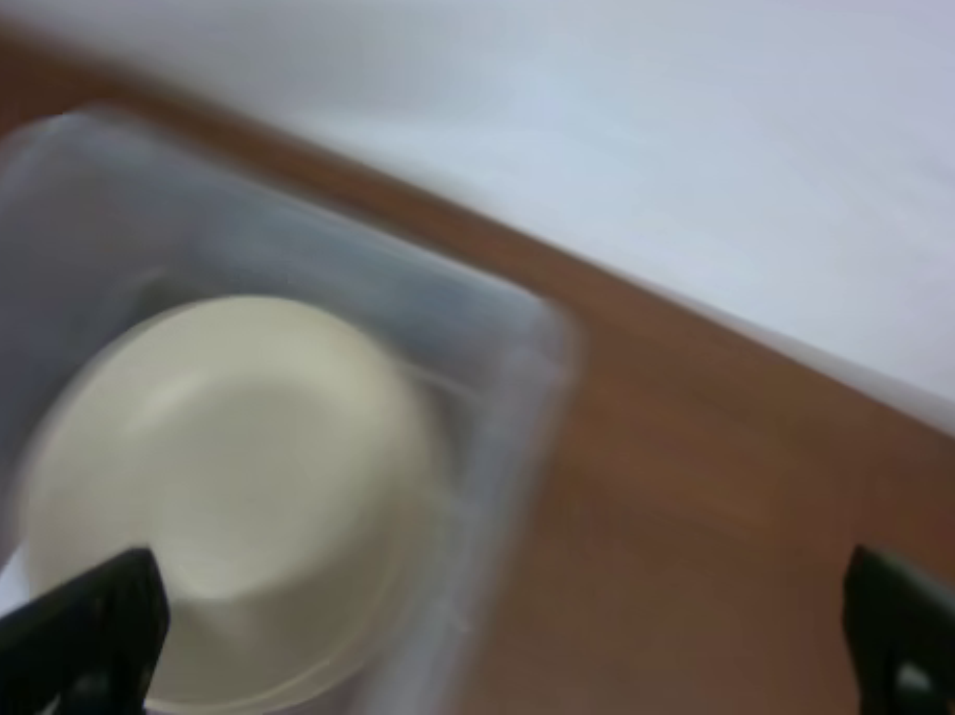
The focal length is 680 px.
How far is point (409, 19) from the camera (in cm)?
38.8
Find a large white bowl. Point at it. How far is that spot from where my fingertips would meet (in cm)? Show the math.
Where the fingertips would meet: at (488, 586), depth ≈ 9.5 cm
Large white bowl: at (234, 447), depth ≈ 39.1 cm
Forward = object depth - fingertip depth = 39.1 - 9.5 = 29.6 cm
Right of the fingertips ≈ -14.8 cm
Down from the fingertips ≈ 2.9 cm
Total distance = √(forward² + right² + down²) = √(29.6² + (-14.8)² + 2.9²) = 33.2 cm
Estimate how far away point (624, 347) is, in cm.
48.7
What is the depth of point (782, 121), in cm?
34.6
